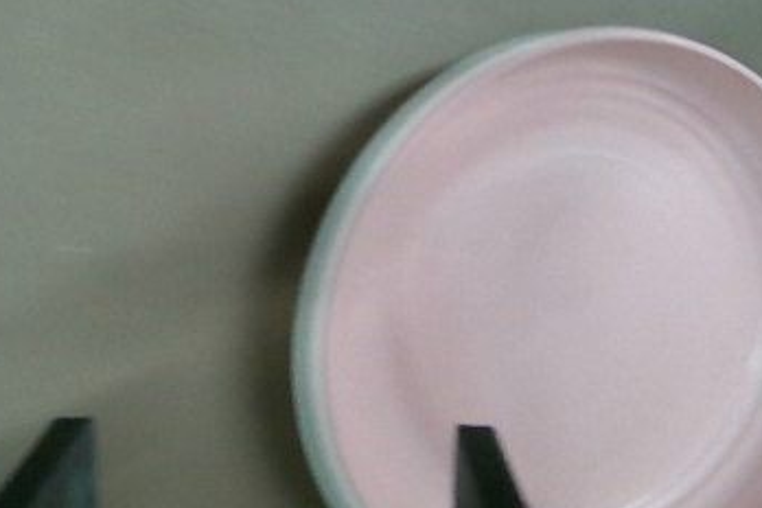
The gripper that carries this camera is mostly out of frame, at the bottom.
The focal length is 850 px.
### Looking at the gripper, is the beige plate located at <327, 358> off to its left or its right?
Horizontally, the beige plate located at <327, 358> is offset from the gripper to the right.

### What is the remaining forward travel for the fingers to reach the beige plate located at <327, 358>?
The approach depth from the fingertips to the beige plate located at <327, 358> is about 8.8 centimeters.

